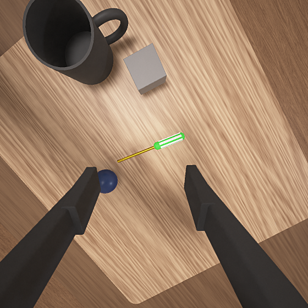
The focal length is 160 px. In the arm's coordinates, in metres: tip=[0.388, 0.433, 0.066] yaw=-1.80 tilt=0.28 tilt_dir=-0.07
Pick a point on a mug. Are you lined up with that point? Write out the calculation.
Mug: at (70, 37)
Spot straight below the gripper: (148, 149)
Offset right in the picture ≈ -0.114 m
Offset up in the picture ≈ 0.166 m
Picture right, in the arm's axes = (cos(yaw), sin(yaw)) = (cos(-1.80), sin(-1.80)) = (-0.227, -0.974)
Picture up, in the arm's axes = (-sin(yaw), cos(yaw)) = (0.974, -0.227)
Move = offset right * picture right + offset up * picture up = -0.114 * (-0.227, -0.974) + 0.166 * (0.974, -0.227) = (0.188, 0.073) m
New position = tip + move = (0.388, 0.433) + (0.188, 0.073) = (0.576, 0.506) m
Length of the move = sqrt(0.188^2 + 0.073^2) = 0.202 m
Lined up (within 0.02 m)? 0.202 >= 0.02, so no
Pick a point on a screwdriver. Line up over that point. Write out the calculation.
Screwdriver: at (159, 144)
Spot straight below the gripper: (148, 149)
Offset right in the picture ≈ 0.017 m
Offset up in the picture ≈ 0.008 m
Picture right, in the arm's axes = (cos(yaw), sin(yaw)) = (cos(-1.80), sin(-1.80)) = (-0.227, -0.974)
Picture up, in the arm's axes = (-sin(yaw), cos(yaw)) = (0.974, -0.227)
Move = offset right * picture right + offset up * picture up = 0.017 * (-0.227, -0.974) + 0.008 * (0.974, -0.227) = (0.004, -0.018) m
New position = tip + move = (0.388, 0.433) + (0.004, -0.018) = (0.392, 0.415) m
Length of the move = sqrt(0.004^2 + (-0.018)^2) = 0.018 m
Already lined up (within 0.02 m)? 0.018 < 0.02, so yes
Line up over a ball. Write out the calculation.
Ball: at (107, 181)
Spot straight below the gripper: (148, 149)
Offset right in the picture ≈ -0.065 m
Offset up in the picture ≈ -0.045 m
Picture right, in the arm's axes = (cos(yaw), sin(yaw)) = (cos(-1.80), sin(-1.80)) = (-0.227, -0.974)
Picture up, in the arm's axes = (-sin(yaw), cos(yaw)) = (0.974, -0.227)
Move = offset right * picture right + offset up * picture up = -0.065 * (-0.227, -0.974) + (-0.045) * (0.974, -0.227) = (-0.029, 0.074) m
New position = tip + move = (0.388, 0.433) + (-0.029, 0.074) = (0.359, 0.507) m
Length of the move = sqrt((-0.029)^2 + 0.074^2) = 0.079 m
Already lined up (within 0.02 m)? 0.079 >= 0.02, so no
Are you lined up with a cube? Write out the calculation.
Cube: at (146, 68)
Spot straight below the gripper: (148, 149)
Offset right in the picture ≈ -0.001 m
Offset up in the picture ≈ 0.113 m
Picture right, in the arm's axes = (cos(yaw), sin(yaw)) = (cos(-1.80), sin(-1.80)) = (-0.227, -0.974)
Picture up, in the arm's axes = (-sin(yaw), cos(yaw)) = (0.974, -0.227)
Move = offset right * picture right + offset up * picture up = -0.001 * (-0.227, -0.974) + 0.113 * (0.974, -0.227) = (0.110, -0.025) m
New position = tip + move = (0.388, 0.433) + (0.110, -0.025) = (0.498, 0.408) m
Length of the move = sqrt(0.110^2 + (-0.025)^2) = 0.113 m
Lined up (within 0.02 m)? 0.113 >= 0.02, so no
